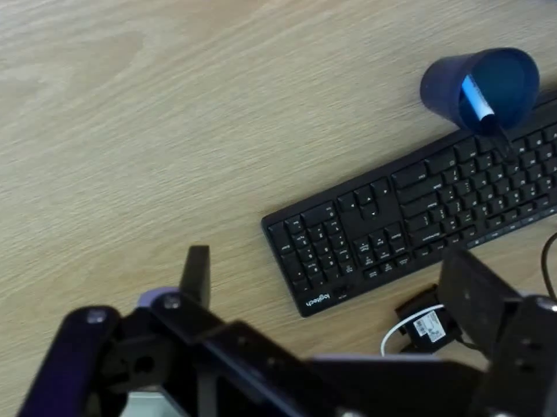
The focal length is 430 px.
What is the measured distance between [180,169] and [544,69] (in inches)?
16.06

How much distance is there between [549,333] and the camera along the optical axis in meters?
0.101

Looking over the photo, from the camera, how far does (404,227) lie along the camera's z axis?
504 mm

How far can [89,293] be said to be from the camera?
0.484m

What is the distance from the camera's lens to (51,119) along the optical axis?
406 millimetres

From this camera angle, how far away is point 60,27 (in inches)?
14.89

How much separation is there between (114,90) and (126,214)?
13.3 cm

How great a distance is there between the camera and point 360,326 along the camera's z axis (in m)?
0.576

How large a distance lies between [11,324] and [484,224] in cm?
56.9

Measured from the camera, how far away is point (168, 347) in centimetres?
11.0

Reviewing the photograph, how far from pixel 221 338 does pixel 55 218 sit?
419 millimetres

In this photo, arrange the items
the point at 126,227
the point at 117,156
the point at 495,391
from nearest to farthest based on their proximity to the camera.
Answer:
the point at 495,391 → the point at 117,156 → the point at 126,227

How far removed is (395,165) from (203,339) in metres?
0.416

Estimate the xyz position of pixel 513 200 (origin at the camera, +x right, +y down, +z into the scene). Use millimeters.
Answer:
(272, -9, 515)

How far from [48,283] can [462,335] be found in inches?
21.29

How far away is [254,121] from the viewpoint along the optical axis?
0.444 m

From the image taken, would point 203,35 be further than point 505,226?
No

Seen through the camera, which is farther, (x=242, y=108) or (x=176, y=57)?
(x=242, y=108)

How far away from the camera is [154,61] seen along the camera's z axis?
1.325 feet

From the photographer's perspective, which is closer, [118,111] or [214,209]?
[118,111]

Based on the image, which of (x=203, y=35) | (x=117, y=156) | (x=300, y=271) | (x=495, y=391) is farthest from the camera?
(x=300, y=271)

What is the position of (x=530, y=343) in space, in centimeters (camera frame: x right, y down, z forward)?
(5.4, 2.9, 9.5)

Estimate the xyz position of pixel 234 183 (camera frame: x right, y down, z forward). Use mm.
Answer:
(-49, -27, 466)
